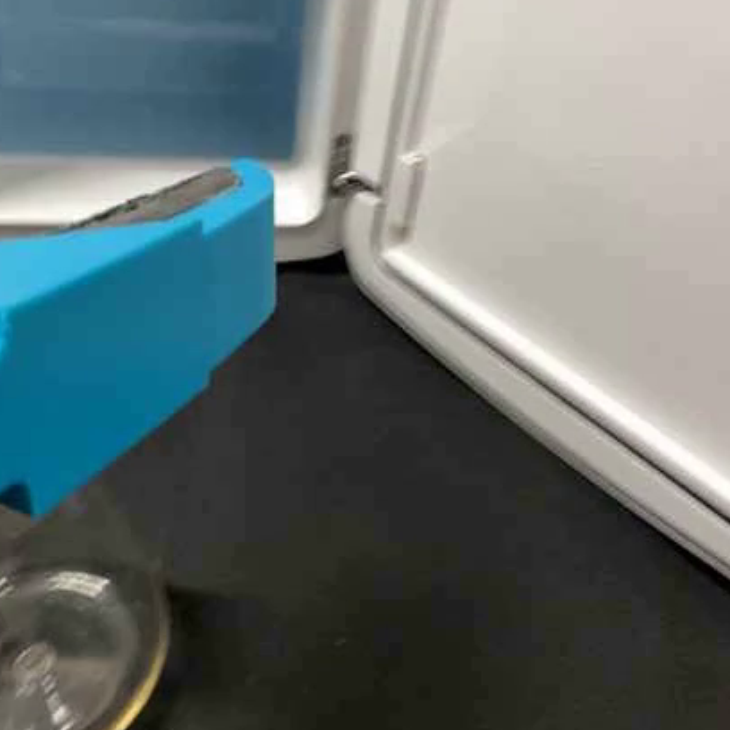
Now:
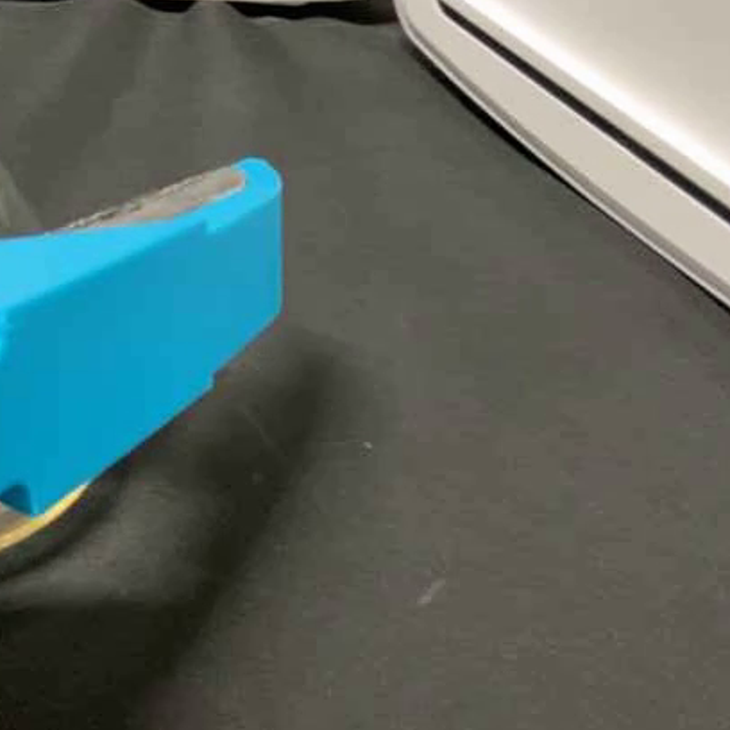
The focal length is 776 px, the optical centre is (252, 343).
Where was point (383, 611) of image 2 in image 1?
out of view
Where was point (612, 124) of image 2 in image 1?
[513, 361]
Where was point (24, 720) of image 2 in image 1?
out of view
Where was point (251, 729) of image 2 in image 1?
out of view
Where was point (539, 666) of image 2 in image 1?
out of view
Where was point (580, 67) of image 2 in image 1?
[485, 317]
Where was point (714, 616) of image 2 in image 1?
out of view
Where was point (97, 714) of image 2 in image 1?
out of view
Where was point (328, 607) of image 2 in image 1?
out of view
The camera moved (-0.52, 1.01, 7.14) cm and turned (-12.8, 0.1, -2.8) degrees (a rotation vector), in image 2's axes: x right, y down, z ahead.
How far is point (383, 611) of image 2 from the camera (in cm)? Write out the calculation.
Same point in image 1: out of view, so can't triangulate
Depth by eye ≈ 17.4 cm
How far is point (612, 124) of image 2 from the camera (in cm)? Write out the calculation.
Same point in image 1: (513, 361)
Lens distortion: small
Without the rotation = (513, 361) rotated by (12.8, -0.1, 2.8) degrees = (519, 199)
Shift in x = 519 − 612 = -93 px
Pixels from centre = 519 − 252 = 267 px
Depth = (focal length × move right − pixels from centre × move ahead) / shift = (776 × (-0.52) − 267 × 7.14) / (-93) = (-403.52 − 1906.38) / (-93) = -2309.9 / (-93) = 24.8 cm
